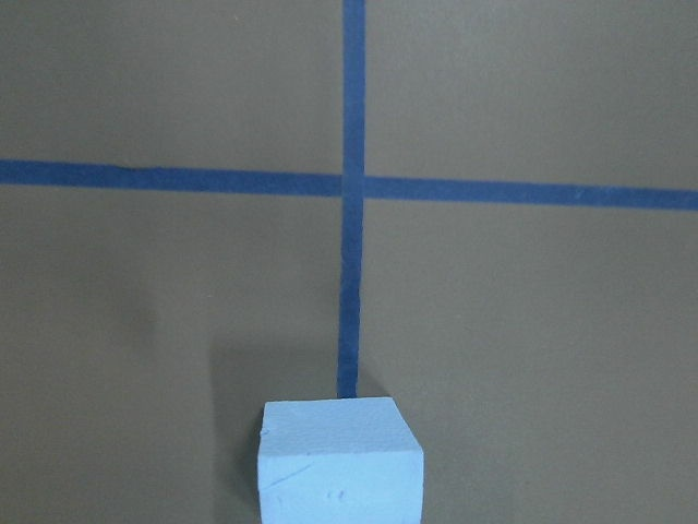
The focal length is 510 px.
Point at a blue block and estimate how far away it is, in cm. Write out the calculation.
Position in the image: (338, 461)
Endpoints: (257, 460), (422, 460)
Apparent span = 422 − 257 = 165 px
Actual span ≈ 5.9 cm
Depth = focal length × actual span ÷ apparent span = 510 × 5.9 ÷ 165 = 18.2 cm
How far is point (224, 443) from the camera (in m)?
0.24
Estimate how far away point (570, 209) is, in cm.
25.1
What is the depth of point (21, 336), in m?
0.23
